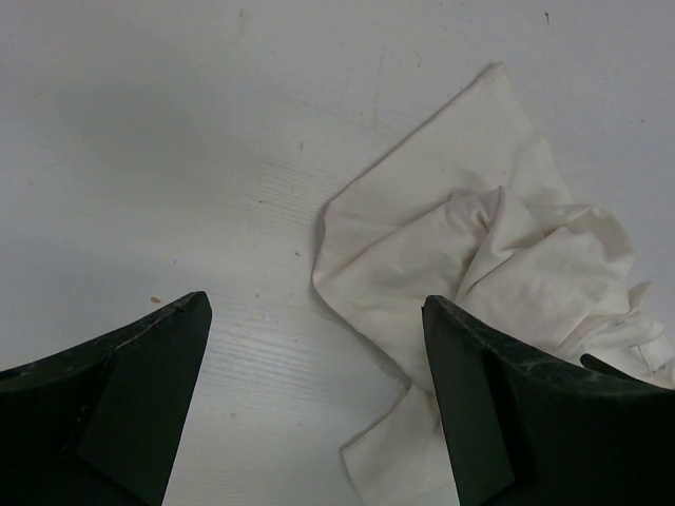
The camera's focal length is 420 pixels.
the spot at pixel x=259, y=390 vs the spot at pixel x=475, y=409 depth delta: 221 mm
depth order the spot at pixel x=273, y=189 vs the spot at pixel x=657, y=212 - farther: The spot at pixel x=657, y=212
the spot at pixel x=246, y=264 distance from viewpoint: 306 mm
